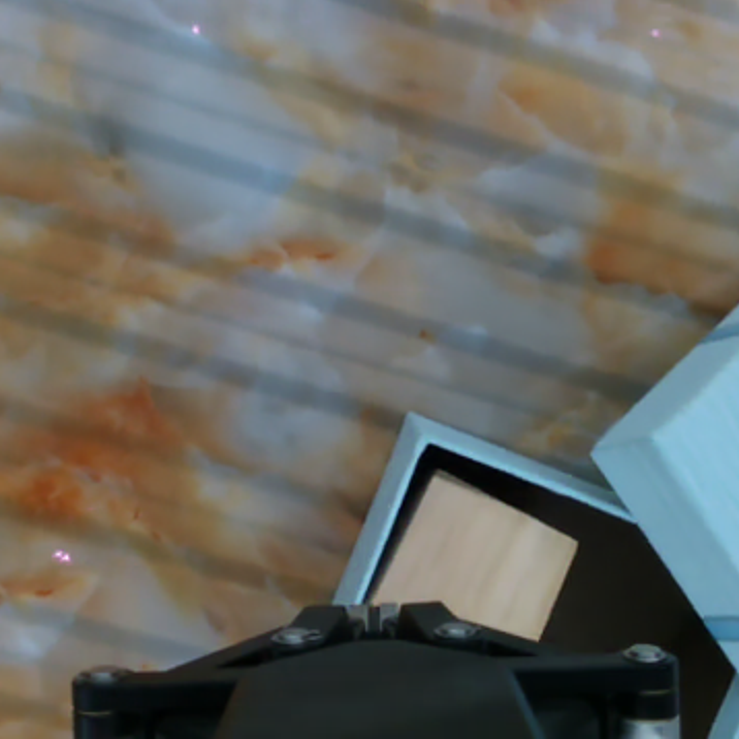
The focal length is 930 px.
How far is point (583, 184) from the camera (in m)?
0.383
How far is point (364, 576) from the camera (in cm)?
32.4
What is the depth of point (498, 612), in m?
0.328
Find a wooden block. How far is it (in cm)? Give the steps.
Location: (482, 560)
Edge pixels: (403, 535), (552, 606)
Span in the image = sqrt((552 - 403)**2 + (606 - 535)**2) = 165 px
Actual span ~ 5.9 cm
Depth = focal length * actual span / span in the image = 930 * 5.9 / 165 = 33.3 cm
